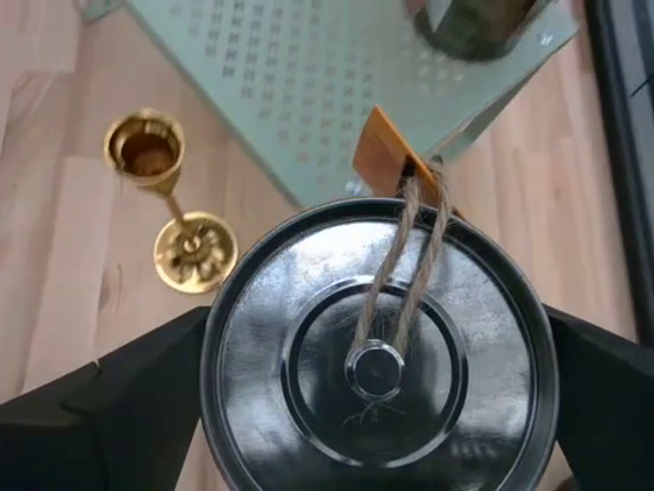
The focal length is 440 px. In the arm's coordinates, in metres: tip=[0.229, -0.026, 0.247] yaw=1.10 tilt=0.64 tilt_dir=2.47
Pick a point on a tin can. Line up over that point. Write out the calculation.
Tin can: at (380, 347)
Going straight down, the gripper lands at: (370, 325)
Offset right in the picture ≈ -0.001 m
Offset up in the picture ≈ -0.006 m
Picture right, in the arm's axes = (cos(yaw), sin(yaw)) = (cos(1.10), sin(1.10)) = (0.454, 0.891)
Picture up, in the arm's axes = (-sin(yaw), cos(yaw)) = (-0.891, 0.454)
Move = offset right * picture right + offset up * picture up = -0.001 * (0.454, 0.891) + (-0.006) * (-0.891, 0.454) = (0.005, -0.004) m
Goal = tip + move = (0.229, -0.026) + (0.005, -0.004) = (0.234, -0.030) m
Length of the move = sqrt(0.005^2 + (-0.004)^2) = 0.006 m
Lined up before moving (within 0.02 m)? 0.006 < 0.02, so yes
